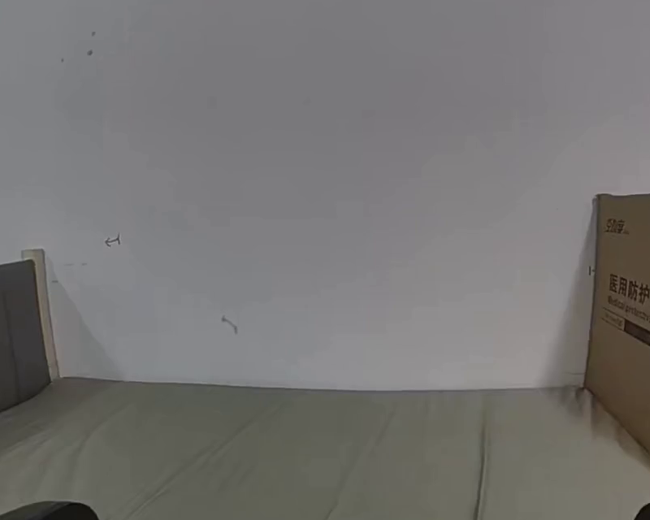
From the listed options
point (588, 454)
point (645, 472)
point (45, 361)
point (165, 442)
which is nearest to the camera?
point (645, 472)

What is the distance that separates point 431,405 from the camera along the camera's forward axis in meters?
1.00

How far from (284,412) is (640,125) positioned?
113.7cm

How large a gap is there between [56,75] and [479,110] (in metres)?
1.20

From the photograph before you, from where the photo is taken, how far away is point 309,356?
3.778 feet

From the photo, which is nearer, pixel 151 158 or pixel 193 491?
pixel 193 491

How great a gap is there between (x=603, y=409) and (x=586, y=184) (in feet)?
1.81

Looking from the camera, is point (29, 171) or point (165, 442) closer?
point (165, 442)

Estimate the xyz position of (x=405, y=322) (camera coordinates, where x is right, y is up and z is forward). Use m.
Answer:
(0.198, -0.152, 1.112)

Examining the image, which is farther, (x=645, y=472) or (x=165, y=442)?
(x=165, y=442)

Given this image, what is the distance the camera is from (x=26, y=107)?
1200mm

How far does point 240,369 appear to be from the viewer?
3.873 ft

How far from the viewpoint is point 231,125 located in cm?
112.3

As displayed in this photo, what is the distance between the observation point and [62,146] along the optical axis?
1193 mm

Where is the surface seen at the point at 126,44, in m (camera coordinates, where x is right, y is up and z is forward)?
(-0.561, 0.605, 1.139)

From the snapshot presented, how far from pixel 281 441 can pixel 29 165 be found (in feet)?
3.61

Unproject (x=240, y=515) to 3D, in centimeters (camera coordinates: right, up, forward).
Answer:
(-13.3, -37.7, 61.2)

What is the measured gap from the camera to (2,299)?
40.94 inches

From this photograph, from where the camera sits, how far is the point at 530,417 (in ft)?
2.97

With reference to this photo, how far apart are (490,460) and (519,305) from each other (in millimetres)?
457

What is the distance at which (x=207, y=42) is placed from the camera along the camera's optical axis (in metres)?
1.11

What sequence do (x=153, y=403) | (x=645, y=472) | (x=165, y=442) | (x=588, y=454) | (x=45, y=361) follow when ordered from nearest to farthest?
(x=645, y=472)
(x=588, y=454)
(x=165, y=442)
(x=153, y=403)
(x=45, y=361)

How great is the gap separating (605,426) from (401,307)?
554mm
